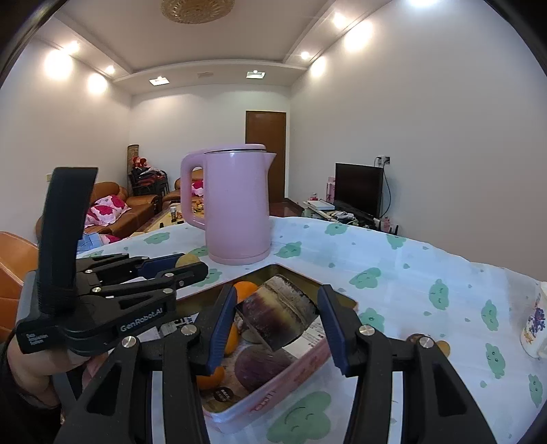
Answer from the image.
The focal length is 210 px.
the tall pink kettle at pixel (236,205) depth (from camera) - 0.37 meters
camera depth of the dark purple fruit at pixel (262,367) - 0.14 meters
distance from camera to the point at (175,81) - 3.00 meters
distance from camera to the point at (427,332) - 0.21 meters
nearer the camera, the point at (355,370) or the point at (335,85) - The point at (355,370)
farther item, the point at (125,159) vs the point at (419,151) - The point at (125,159)
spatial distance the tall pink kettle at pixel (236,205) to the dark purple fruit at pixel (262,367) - 0.29 meters
